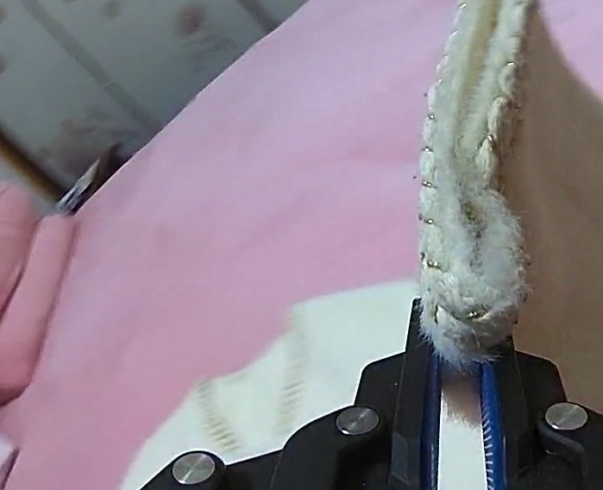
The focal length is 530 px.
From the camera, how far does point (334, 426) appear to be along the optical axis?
0.080 m

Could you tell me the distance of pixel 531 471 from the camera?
0.069 meters

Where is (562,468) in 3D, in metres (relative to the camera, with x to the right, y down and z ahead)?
(0.036, 0.035, 0.067)

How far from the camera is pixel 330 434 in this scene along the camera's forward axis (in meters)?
0.078

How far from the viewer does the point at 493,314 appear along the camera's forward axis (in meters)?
0.086

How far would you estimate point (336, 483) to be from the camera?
0.069m

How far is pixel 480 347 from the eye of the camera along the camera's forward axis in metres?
0.090

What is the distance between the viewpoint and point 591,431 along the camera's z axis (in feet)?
0.222

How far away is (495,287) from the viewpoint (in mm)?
86

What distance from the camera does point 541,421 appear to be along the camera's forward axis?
0.243 ft
